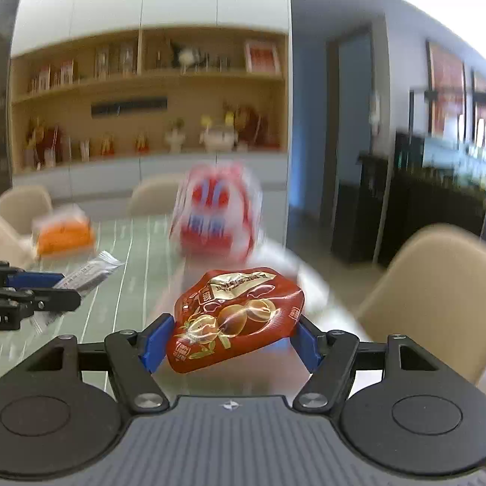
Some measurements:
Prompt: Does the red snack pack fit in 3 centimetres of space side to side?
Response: No.

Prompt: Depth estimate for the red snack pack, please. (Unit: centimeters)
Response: Depth: 12.5 centimetres.

